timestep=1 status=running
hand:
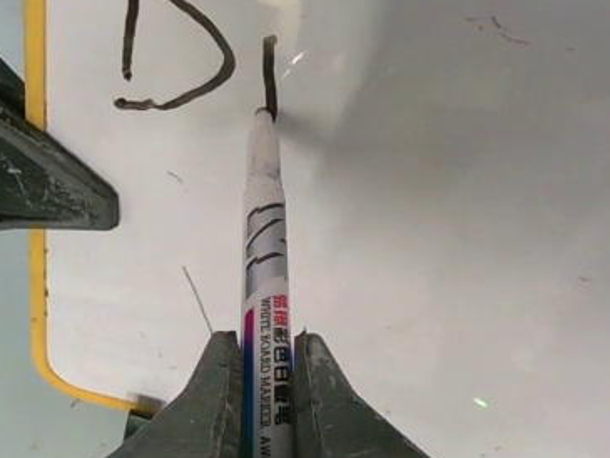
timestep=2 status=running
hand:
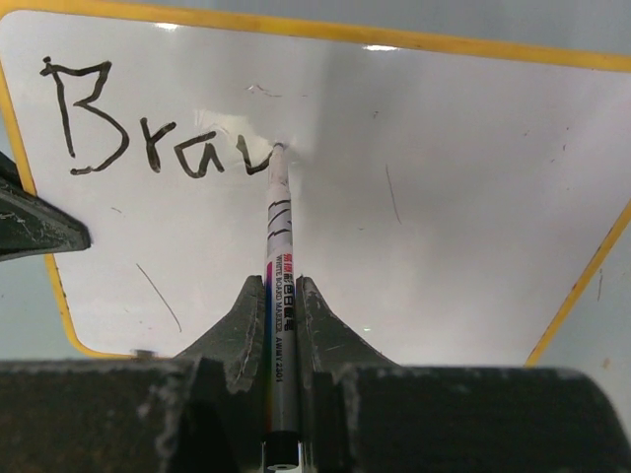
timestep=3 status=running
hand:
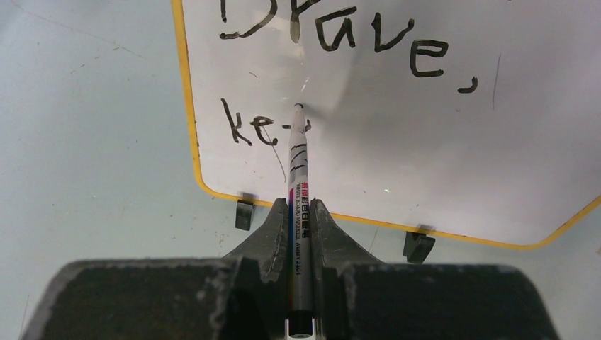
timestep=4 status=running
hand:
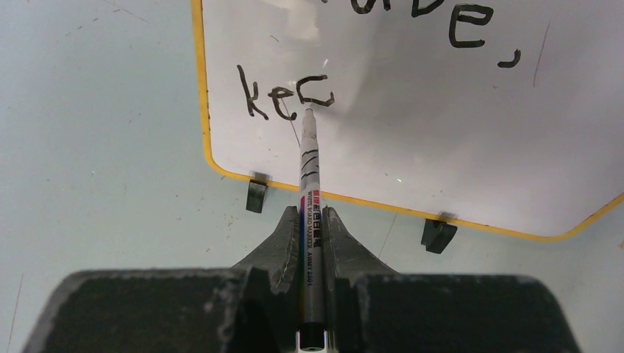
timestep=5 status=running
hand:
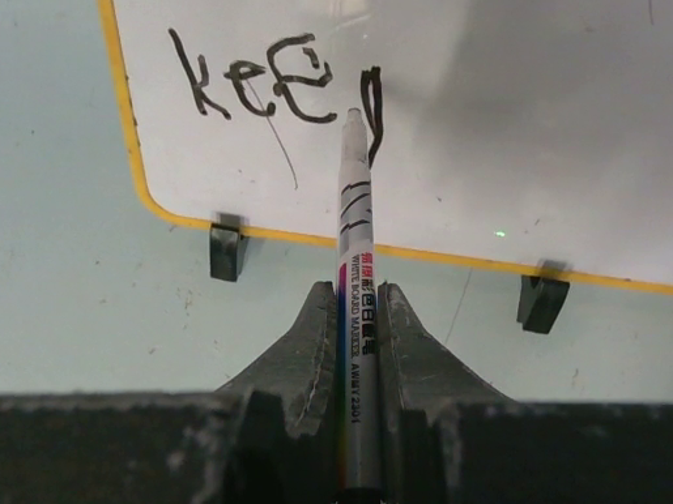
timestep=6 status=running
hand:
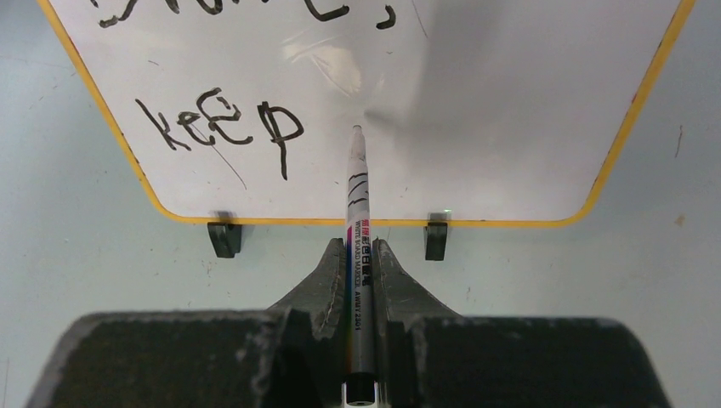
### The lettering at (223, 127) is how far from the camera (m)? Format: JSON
{"estimate_m": 0.204}

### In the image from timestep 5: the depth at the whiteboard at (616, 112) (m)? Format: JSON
{"estimate_m": 0.191}

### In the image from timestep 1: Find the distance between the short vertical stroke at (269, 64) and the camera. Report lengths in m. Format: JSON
{"estimate_m": 0.180}

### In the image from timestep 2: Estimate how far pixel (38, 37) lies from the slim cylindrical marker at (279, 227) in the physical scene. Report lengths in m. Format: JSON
{"estimate_m": 0.121}

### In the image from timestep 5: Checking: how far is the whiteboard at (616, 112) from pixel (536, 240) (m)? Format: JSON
{"estimate_m": 0.066}

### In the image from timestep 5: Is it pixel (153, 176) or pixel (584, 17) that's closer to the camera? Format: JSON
{"estimate": "pixel (584, 17)"}

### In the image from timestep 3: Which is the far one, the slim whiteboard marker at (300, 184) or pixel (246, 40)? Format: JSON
{"estimate": "pixel (246, 40)"}

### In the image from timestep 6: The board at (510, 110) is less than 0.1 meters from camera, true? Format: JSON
{"estimate": false}

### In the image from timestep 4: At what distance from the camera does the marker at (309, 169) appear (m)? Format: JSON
{"estimate_m": 0.130}

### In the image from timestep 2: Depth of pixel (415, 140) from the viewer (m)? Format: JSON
{"estimate_m": 0.186}

